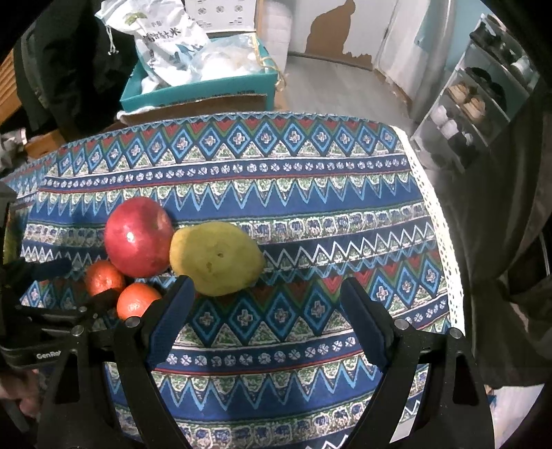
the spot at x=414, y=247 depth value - 21 centimeters.
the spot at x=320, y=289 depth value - 20 centimeters.
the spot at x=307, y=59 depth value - 117 centimeters.
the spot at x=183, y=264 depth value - 16 centimeters.
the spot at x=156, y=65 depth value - 35 centimeters.
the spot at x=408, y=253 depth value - 21 centimeters.
